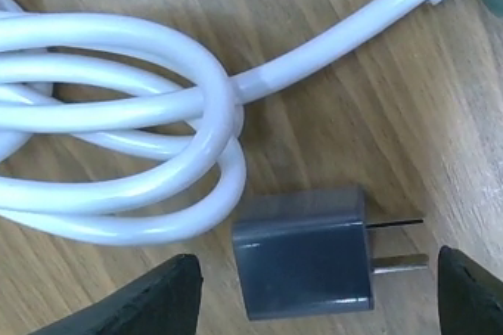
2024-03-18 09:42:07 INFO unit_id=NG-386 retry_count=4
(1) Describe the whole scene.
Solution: A dark grey power adapter lies on a wood-grain surface near a looped white cable. Two dark gripper fingers reach in from the bottom corners, on either side of the adapter.
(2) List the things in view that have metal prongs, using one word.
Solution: Adapter
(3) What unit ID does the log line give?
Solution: The log line gives the unit ID as NG-386.
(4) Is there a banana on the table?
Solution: No, there is no banana on the table.
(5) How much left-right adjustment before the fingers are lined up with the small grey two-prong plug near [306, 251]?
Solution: 0.1 inches left
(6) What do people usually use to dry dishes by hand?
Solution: A dish towel
